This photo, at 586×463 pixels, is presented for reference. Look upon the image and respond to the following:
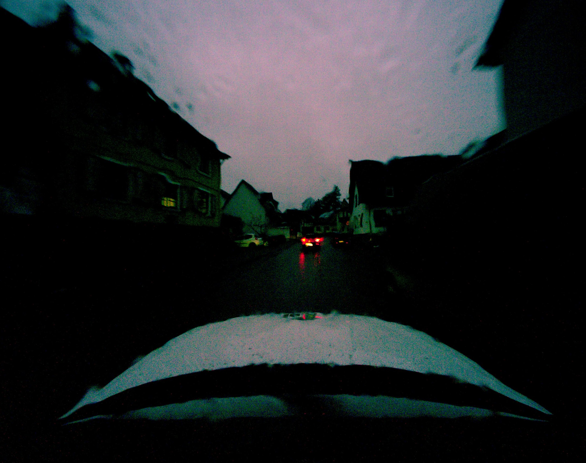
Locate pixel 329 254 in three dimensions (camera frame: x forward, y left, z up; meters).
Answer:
(14.83, -2.18, -1.65)

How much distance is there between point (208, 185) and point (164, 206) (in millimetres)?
4435

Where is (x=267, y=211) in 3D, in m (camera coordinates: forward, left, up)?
(34.09, 4.59, 2.84)

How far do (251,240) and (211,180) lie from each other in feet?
22.8

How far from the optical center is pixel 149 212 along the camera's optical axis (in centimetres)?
1071

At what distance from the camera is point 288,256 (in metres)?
13.7

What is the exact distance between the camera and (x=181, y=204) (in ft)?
42.0

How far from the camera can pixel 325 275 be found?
7.73m

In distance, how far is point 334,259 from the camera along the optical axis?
40.9 ft

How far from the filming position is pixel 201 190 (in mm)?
14831

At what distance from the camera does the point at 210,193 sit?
51.9 feet

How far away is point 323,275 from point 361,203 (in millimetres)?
19221

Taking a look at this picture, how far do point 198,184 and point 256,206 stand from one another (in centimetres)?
1974

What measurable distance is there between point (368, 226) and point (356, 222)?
6239mm

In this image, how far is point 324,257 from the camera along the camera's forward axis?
13.0 m

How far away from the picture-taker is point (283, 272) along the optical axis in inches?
327

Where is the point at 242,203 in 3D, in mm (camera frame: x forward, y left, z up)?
(34366, 8521, 4070)

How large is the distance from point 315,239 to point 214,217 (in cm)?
827
